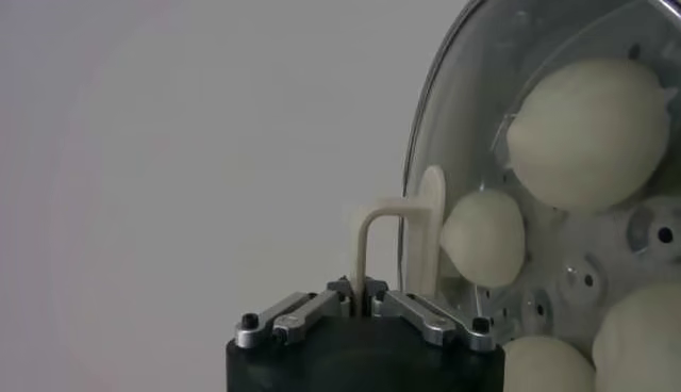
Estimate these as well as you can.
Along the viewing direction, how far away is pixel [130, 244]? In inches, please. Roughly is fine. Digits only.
19
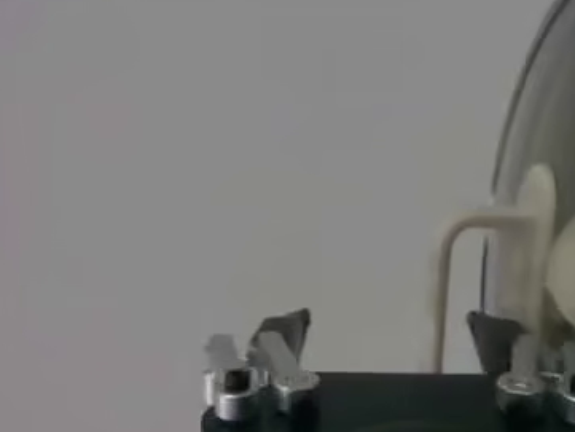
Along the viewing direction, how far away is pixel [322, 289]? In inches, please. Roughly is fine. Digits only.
21
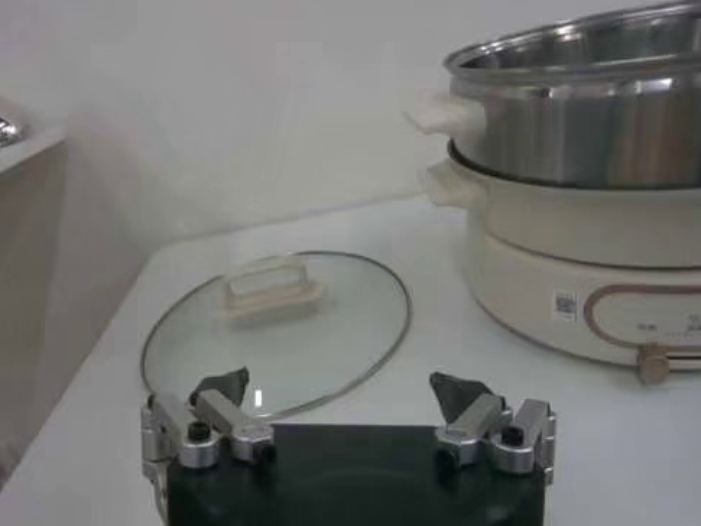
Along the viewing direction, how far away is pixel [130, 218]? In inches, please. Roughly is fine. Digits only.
28
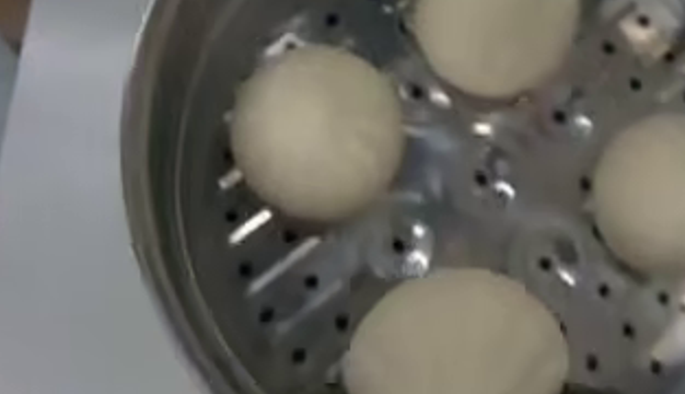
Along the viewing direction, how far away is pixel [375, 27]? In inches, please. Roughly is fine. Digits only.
14
